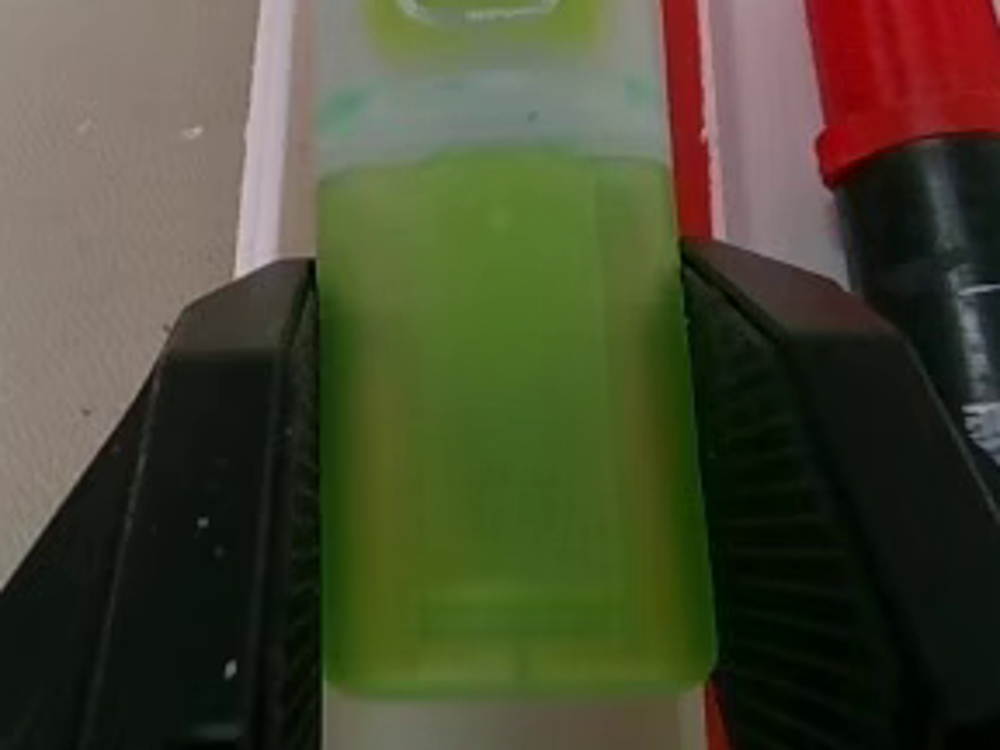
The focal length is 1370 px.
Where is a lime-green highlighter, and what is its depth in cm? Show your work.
Pixel: (491, 46)
Edge pixels: (315, 24), (655, 17)
Span in the image = √((655 - 315)² + (24 - 17)²) = 340 px
Real span ≈ 2.4 cm
Depth = focal length × real span / span in the image = 1370 × 2.4 / 340 = 9.7 cm
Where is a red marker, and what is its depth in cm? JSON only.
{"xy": [925, 74], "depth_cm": 12.6}
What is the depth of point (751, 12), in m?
0.141
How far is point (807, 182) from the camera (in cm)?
13.4
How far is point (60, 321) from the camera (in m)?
0.126
